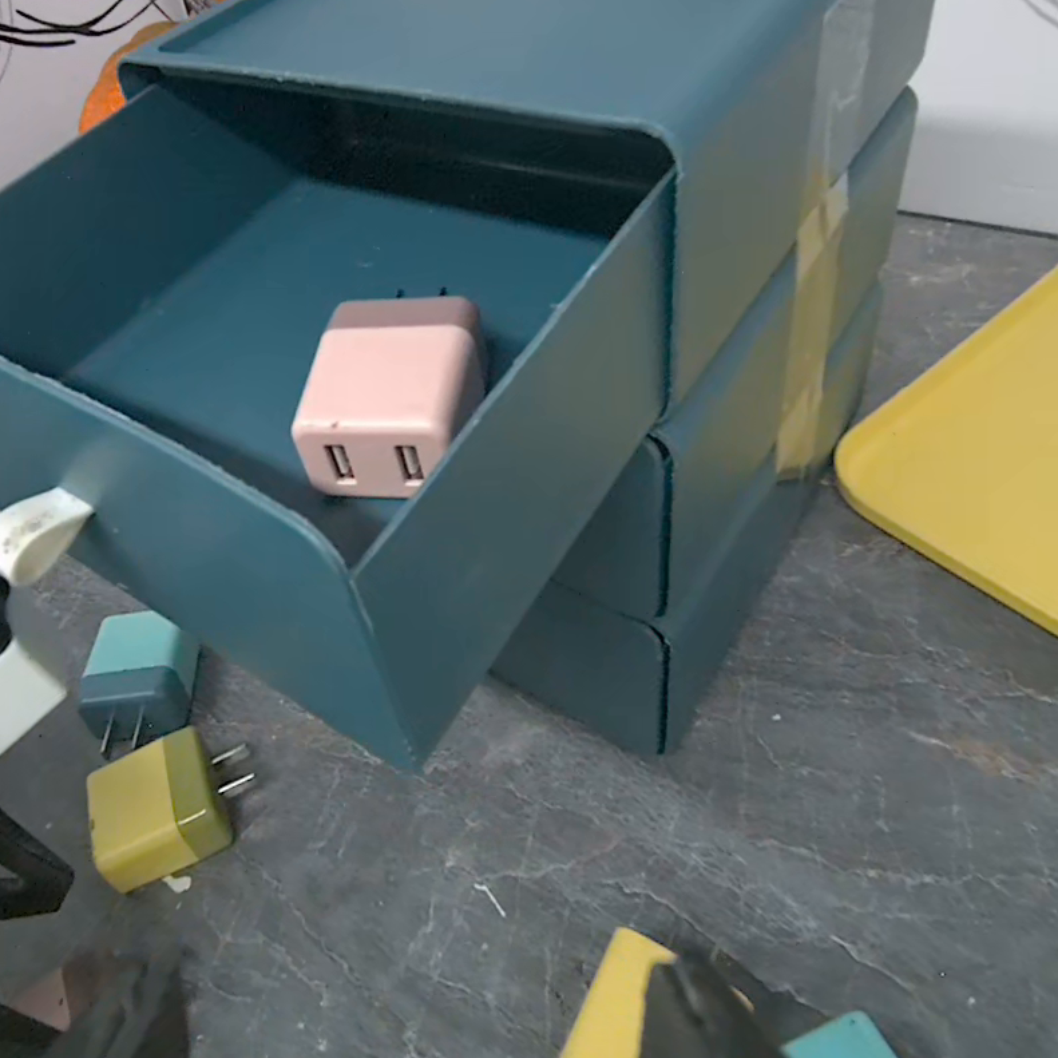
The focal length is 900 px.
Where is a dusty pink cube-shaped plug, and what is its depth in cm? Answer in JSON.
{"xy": [388, 404], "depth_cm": 21.2}
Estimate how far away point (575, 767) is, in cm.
33.5
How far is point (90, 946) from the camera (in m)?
0.32
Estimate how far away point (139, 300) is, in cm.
30.5
